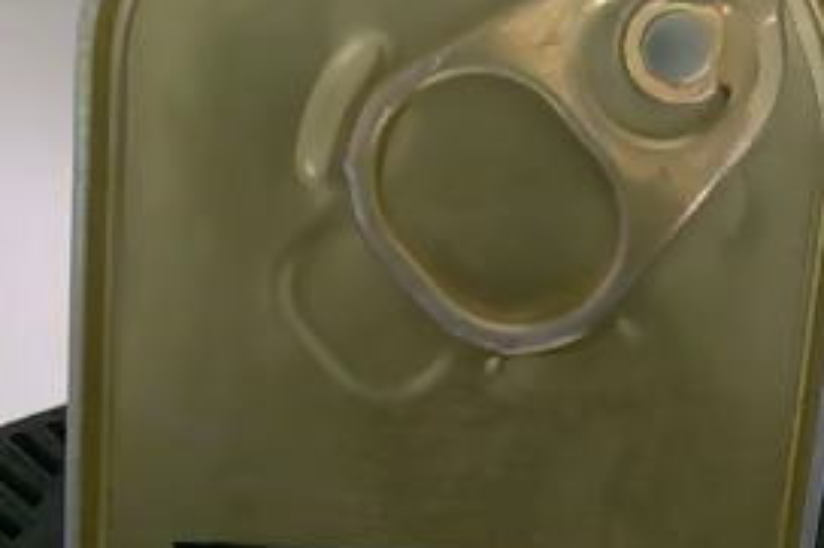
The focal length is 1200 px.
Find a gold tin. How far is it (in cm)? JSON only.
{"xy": [477, 116], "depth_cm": 8.2}
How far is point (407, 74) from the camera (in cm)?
8.2
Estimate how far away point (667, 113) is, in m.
0.082
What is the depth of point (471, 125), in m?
0.082
